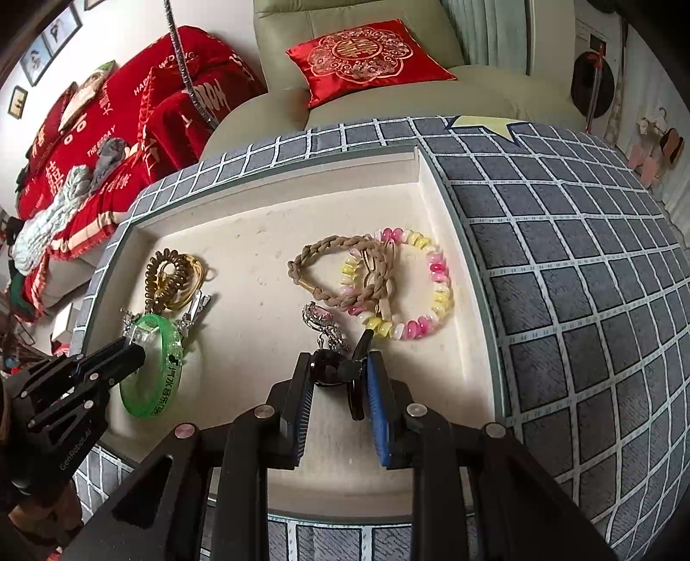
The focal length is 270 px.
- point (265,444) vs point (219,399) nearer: point (265,444)
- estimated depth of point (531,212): 0.16 metres
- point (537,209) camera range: 0.16 metres
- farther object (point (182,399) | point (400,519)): point (182,399)
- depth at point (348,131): 0.26 metres
